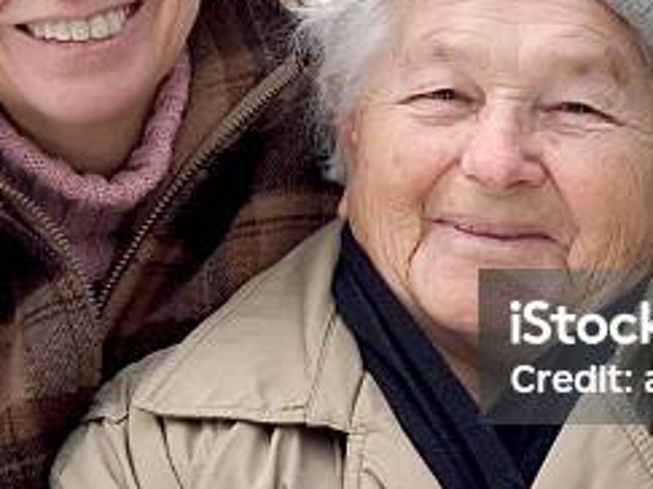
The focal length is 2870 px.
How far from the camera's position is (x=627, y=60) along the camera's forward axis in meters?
2.75

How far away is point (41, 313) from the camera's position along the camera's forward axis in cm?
287

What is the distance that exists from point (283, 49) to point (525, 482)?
670 millimetres

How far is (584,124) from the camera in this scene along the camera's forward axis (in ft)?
9.06

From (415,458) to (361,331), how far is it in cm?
18

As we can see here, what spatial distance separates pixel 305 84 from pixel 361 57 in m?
0.20

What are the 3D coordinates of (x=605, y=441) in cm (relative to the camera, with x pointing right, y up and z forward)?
(25, -18, 261)

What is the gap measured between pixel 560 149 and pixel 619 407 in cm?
27

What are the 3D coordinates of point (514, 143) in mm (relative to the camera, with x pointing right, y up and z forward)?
(179, 96, 2729)

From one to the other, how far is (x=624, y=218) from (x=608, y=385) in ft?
0.64

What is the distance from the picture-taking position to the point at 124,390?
283 centimetres

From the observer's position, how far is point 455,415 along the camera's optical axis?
2707mm

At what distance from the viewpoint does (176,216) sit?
3004mm

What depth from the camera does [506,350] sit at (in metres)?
2.76

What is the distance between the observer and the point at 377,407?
106 inches

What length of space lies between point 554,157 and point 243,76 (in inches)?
18.4

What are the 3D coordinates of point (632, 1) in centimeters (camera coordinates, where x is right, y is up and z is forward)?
(29, 23, 270)

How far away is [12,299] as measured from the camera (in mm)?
2892
